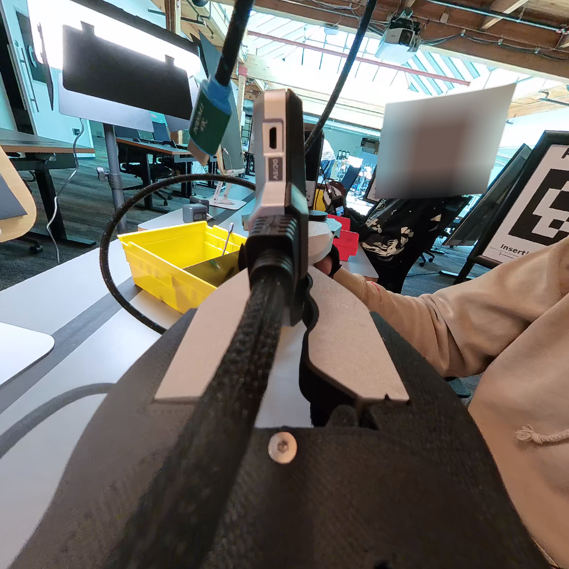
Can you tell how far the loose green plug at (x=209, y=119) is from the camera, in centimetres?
11.6
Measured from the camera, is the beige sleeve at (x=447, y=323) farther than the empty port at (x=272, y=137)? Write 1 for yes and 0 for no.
1
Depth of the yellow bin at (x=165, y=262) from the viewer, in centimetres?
39.0
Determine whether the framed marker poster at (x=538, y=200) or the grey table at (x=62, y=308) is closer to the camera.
grey table
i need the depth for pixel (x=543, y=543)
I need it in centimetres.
22.8
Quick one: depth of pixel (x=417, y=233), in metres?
1.019
